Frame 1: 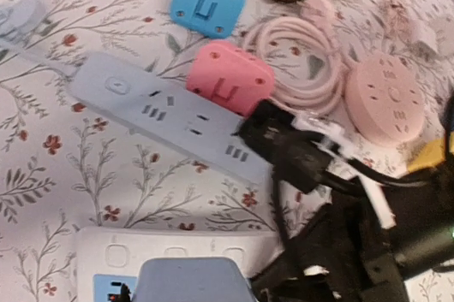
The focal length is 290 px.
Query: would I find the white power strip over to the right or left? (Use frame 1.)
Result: Left
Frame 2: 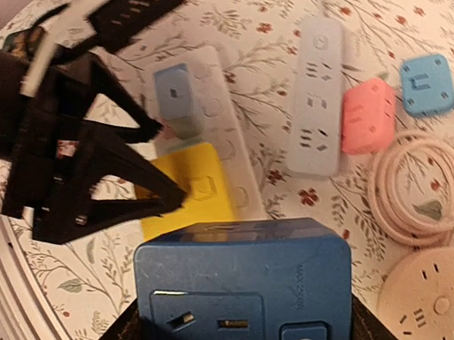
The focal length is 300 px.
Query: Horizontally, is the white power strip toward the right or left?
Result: Right
